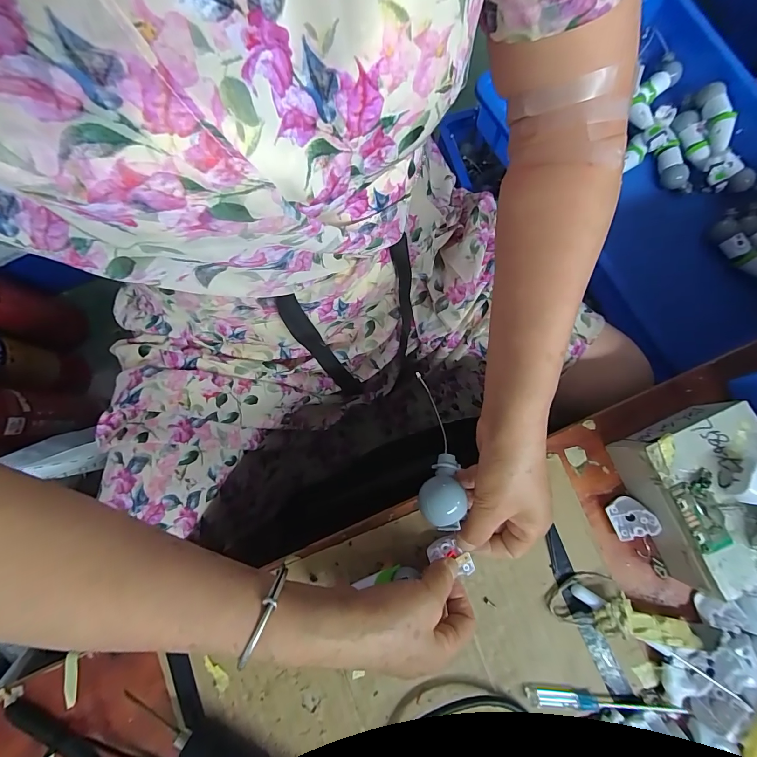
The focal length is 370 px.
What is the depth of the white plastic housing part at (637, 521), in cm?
31.4
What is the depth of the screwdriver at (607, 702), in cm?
28.9
